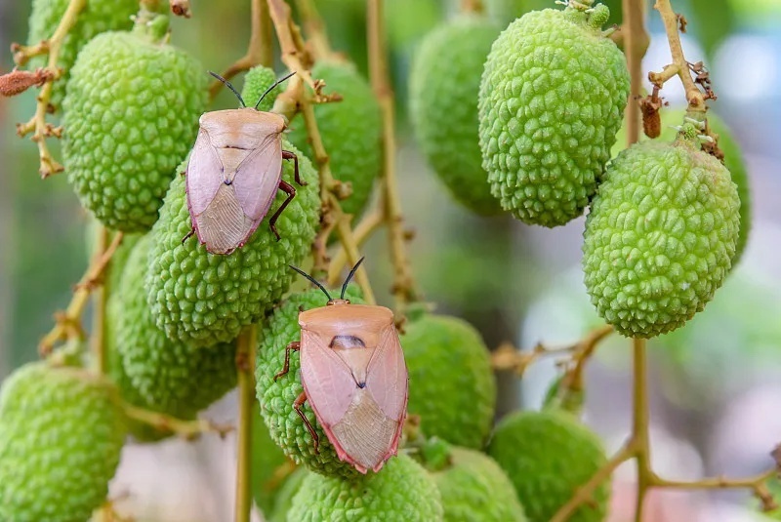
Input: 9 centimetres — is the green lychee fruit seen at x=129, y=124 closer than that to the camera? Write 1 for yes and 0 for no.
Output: 0
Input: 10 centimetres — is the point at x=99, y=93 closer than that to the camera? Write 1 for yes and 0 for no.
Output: 0
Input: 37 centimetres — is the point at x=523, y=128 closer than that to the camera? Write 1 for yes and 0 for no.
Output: 1
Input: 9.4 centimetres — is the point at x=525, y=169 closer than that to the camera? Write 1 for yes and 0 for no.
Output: 0
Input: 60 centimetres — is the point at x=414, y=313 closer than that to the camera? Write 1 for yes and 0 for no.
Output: 1
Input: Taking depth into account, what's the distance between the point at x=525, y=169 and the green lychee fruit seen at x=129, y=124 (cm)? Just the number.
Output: 6.0
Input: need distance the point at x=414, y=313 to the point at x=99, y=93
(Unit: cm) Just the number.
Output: 7.4
